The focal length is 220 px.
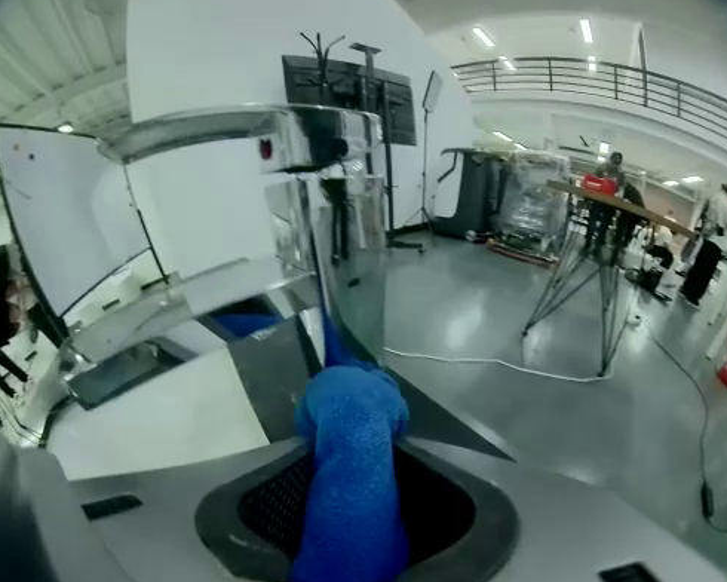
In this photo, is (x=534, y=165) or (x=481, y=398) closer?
(x=481, y=398)

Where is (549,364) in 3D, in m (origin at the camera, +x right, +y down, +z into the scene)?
(0.894, 0.316, 0.857)

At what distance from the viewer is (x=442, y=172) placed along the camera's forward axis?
2524mm

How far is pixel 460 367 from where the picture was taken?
0.91 metres

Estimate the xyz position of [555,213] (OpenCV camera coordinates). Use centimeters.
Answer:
(177.5, -79.1, 173.0)

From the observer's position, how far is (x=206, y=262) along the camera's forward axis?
2.507 ft

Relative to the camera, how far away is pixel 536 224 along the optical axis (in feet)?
6.19

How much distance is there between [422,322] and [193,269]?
1111mm

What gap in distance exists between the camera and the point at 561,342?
0.98 m

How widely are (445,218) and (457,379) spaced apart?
230.2 centimetres

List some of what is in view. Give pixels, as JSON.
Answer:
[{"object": "faucet", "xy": [331, 242]}, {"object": "cloth", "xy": [349, 541]}]

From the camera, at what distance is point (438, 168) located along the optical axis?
2552mm

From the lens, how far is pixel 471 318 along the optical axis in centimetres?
122.2

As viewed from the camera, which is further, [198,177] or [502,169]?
[502,169]

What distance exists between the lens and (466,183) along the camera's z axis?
7.750ft

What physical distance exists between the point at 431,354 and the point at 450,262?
123.1 cm

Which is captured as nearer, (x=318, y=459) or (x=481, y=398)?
(x=318, y=459)

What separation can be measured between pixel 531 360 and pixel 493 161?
2.34 metres
